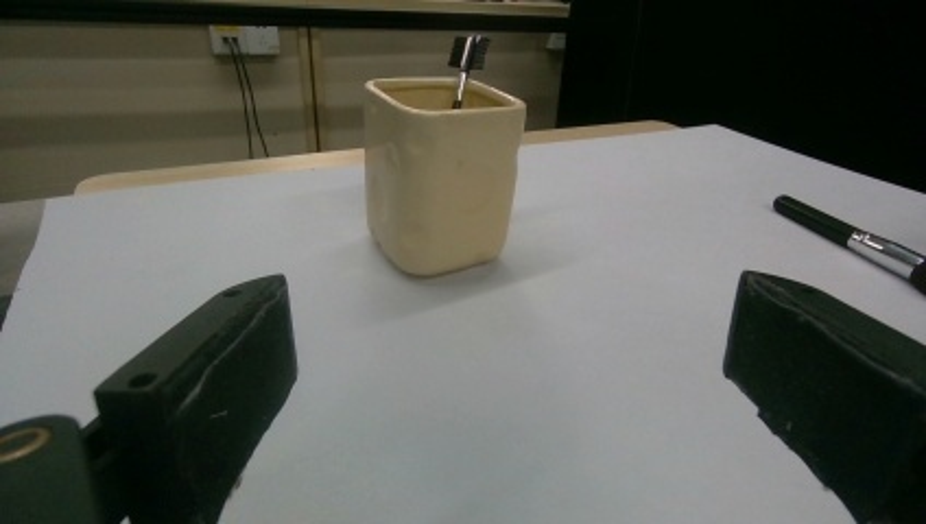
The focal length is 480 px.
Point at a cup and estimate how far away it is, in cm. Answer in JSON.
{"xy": [442, 173], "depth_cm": 26.7}
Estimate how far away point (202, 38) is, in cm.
121.1
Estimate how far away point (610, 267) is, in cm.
34.0
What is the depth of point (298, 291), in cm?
28.8
